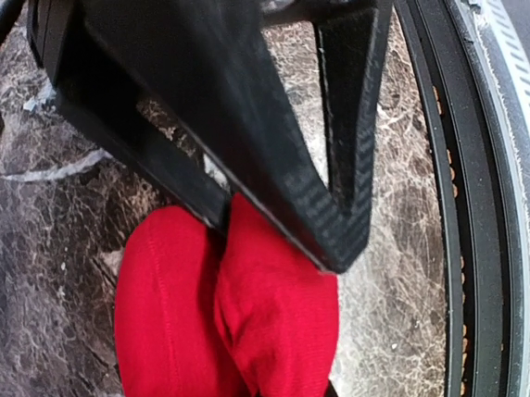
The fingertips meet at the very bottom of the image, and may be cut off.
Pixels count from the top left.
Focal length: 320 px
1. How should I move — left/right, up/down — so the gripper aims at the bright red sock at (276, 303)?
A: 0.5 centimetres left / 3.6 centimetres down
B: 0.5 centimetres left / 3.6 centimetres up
B
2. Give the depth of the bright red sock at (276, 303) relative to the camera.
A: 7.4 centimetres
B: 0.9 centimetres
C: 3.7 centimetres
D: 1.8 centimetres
A
